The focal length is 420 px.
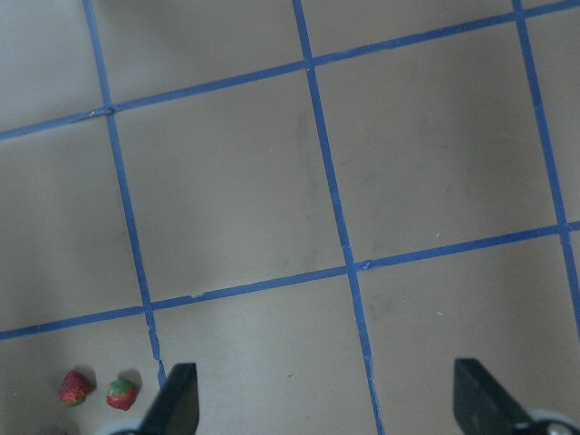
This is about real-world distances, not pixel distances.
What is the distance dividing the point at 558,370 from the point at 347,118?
14.41 inches

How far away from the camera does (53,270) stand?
50.5 cm

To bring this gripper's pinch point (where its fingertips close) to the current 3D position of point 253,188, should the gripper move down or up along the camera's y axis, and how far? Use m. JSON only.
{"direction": "up", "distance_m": 0.093}

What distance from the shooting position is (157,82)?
1.622ft

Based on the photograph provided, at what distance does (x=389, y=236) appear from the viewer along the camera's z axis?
0.476 meters

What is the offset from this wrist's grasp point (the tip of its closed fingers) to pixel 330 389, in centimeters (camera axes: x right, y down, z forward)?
(3.2, 13.7, 32.2)

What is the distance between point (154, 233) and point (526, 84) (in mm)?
454

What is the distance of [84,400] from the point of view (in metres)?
0.495

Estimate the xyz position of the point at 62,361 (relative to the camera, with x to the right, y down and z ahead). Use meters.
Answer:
(-0.274, 0.171, 0.504)

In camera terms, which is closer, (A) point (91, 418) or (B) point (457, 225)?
(B) point (457, 225)

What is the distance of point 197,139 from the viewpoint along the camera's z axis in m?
0.491

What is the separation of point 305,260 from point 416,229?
0.425 ft

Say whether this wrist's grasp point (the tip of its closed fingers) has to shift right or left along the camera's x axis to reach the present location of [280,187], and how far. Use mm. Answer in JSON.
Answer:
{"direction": "left", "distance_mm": 25}

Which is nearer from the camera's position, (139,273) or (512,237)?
(512,237)

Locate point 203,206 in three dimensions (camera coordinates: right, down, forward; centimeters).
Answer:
(-10.3, -1.5, 49.1)

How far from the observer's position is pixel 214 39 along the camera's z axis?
0.489 metres

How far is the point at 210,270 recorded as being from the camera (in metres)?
0.491

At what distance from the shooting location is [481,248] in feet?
1.539

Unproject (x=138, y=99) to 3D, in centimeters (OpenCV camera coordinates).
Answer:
(-18.1, -14.2, 49.6)

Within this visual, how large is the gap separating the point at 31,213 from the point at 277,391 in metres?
0.363

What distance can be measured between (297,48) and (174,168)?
19.8 cm

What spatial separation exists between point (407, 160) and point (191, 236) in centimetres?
26.2

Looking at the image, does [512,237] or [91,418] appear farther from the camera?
[91,418]

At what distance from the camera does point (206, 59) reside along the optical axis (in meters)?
0.490

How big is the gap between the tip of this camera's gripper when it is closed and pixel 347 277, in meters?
0.324
